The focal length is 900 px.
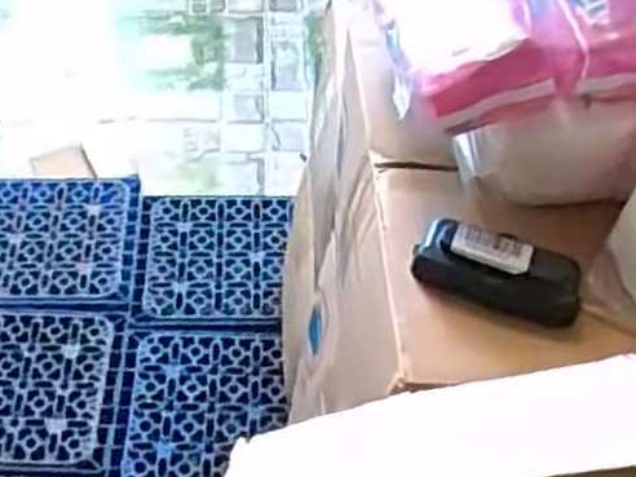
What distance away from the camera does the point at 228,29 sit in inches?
93.56

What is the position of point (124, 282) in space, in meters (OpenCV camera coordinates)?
(-0.365, 0.082, 1.691)

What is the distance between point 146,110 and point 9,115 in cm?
31.9

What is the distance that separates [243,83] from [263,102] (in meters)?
0.09

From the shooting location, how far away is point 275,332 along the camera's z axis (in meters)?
1.62

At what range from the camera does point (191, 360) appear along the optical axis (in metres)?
1.59

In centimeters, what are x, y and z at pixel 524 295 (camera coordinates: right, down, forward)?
(13.4, 3.7, 59.3)

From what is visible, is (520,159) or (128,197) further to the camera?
(128,197)

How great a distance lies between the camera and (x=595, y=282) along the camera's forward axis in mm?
613

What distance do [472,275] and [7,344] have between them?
1.21 metres

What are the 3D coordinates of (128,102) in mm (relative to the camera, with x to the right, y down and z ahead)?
(-455, -326, 2129)

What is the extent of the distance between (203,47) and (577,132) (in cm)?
178.0

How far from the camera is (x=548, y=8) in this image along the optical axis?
24.06 inches

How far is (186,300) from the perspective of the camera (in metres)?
1.67

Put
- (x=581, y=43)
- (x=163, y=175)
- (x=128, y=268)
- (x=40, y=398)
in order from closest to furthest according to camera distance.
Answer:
(x=581, y=43) < (x=40, y=398) < (x=128, y=268) < (x=163, y=175)

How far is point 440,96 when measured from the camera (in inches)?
23.55

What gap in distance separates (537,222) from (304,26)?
70.46 inches

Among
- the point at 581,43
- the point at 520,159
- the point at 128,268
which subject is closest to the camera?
the point at 581,43

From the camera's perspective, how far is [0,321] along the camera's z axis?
5.342 ft

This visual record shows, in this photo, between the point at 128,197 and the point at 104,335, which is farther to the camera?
the point at 128,197

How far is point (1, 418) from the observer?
152.2 centimetres

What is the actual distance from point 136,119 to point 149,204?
387mm

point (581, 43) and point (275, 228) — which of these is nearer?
point (581, 43)
